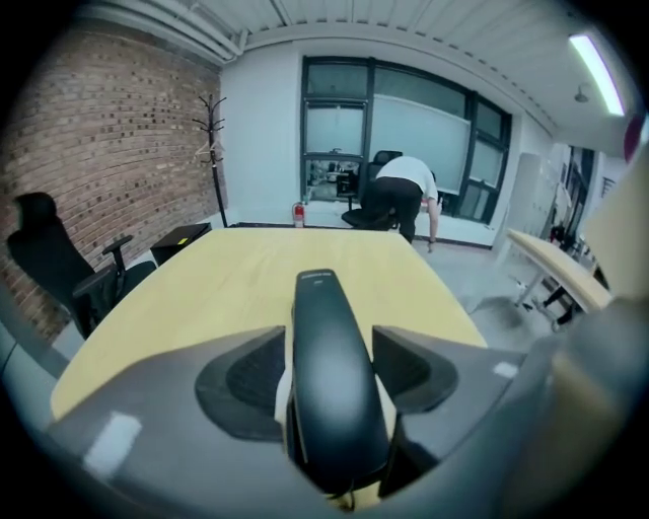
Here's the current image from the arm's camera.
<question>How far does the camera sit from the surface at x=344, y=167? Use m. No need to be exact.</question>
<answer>approx. 2.1 m</answer>
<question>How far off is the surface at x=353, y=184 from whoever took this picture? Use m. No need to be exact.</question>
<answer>approx. 2.2 m</answer>
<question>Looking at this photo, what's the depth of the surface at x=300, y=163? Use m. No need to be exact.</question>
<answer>approx. 2.0 m</answer>
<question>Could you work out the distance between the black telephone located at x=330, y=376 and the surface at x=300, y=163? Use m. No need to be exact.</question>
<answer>approx. 2.4 m</answer>
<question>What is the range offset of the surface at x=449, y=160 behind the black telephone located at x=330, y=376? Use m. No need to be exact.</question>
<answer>approx. 1.7 m</answer>
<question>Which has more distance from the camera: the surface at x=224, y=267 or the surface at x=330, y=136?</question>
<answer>the surface at x=330, y=136</answer>
